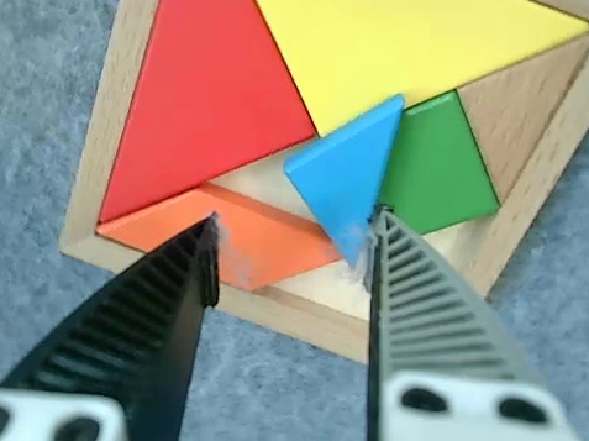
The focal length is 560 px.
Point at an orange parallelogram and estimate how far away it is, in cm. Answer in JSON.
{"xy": [258, 240], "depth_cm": 15.3}
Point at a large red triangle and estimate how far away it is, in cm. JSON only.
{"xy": [209, 75], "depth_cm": 14.1}
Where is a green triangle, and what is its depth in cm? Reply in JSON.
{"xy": [437, 163], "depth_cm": 14.0}
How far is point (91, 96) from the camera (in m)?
0.156
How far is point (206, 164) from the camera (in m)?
0.149
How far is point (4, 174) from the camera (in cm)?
16.7
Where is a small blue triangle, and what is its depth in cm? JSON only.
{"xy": [351, 174], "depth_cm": 13.6}
